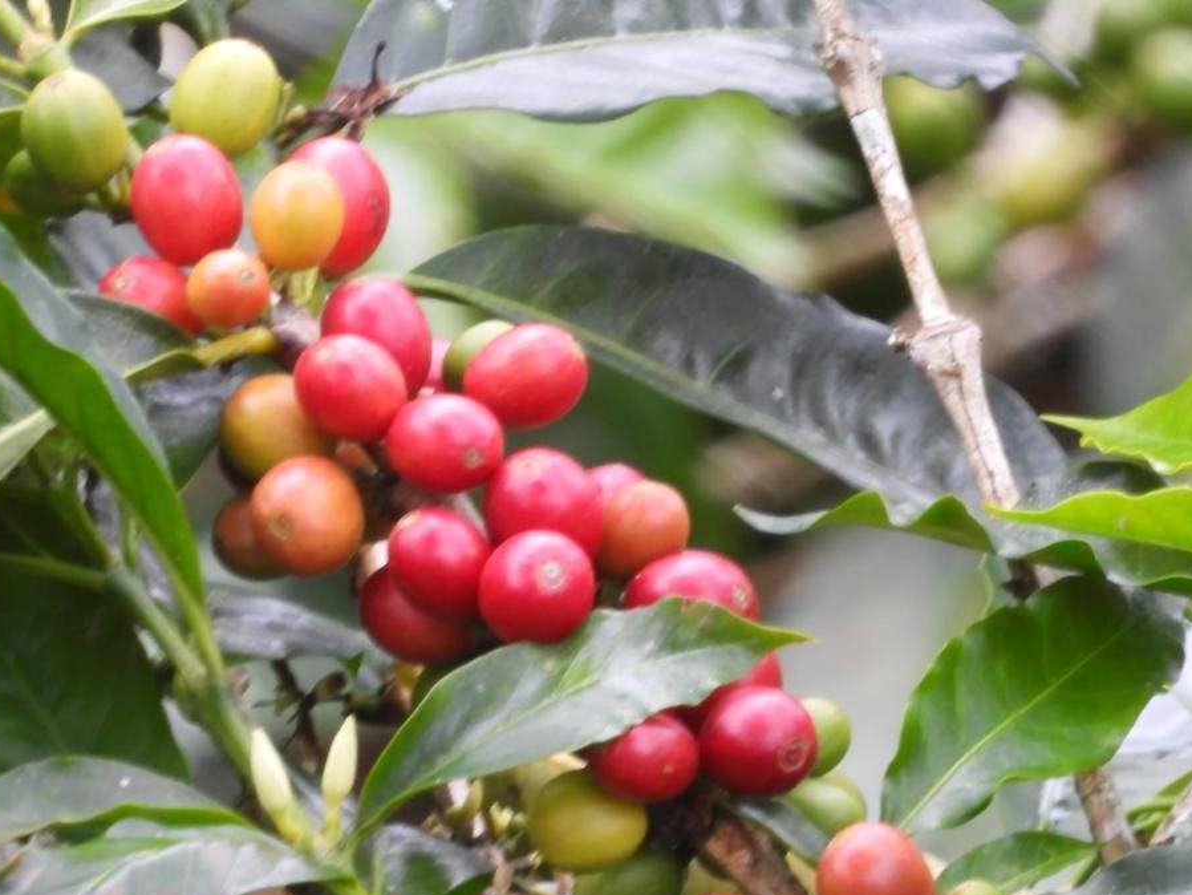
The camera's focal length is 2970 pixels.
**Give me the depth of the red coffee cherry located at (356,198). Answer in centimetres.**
Approx. 36.5 cm

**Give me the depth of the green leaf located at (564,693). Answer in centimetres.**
Approx. 33.0 cm

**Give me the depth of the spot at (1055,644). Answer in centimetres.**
Approx. 36.1 cm

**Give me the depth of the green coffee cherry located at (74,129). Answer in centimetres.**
Approx. 35.0 cm

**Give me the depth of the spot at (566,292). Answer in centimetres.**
Approx. 39.3 cm

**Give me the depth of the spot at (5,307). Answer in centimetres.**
Approx. 31.7 cm

